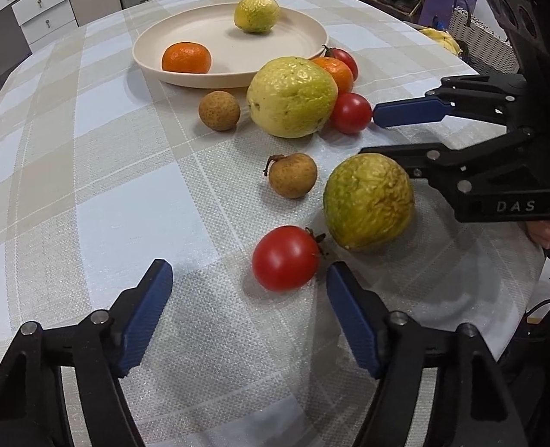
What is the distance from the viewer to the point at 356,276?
0.160 meters

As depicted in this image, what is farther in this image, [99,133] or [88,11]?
[88,11]

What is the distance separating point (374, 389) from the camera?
0.427ft

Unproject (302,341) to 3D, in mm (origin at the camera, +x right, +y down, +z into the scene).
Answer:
(17, 69, 143)

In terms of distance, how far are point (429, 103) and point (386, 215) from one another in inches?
3.85

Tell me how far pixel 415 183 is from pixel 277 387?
0.598 feet

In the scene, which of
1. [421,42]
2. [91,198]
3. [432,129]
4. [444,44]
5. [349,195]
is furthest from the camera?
[444,44]

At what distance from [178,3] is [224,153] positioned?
50.0 centimetres

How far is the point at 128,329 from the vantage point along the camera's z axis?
71 mm

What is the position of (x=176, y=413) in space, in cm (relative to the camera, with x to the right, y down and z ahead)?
(-5.2, 11.2, 11.7)

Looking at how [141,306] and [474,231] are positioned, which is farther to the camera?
[474,231]

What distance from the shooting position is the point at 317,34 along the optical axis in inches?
10.94

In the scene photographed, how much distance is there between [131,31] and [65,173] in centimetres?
34.4

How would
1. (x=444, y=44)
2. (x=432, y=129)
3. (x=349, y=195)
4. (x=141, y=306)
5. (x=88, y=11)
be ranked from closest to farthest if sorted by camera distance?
(x=141, y=306), (x=349, y=195), (x=432, y=129), (x=444, y=44), (x=88, y=11)

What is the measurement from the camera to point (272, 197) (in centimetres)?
18.7

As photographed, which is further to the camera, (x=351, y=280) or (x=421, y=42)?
(x=421, y=42)

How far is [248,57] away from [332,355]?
1.023 ft

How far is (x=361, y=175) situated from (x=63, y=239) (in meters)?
0.211

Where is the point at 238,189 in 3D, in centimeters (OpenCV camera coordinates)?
(-2.6, -2.4, 18.9)

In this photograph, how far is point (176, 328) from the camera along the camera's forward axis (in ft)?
0.464

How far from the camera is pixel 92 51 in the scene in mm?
303

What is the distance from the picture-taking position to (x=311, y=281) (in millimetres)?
160

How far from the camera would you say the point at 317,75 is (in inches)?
6.52
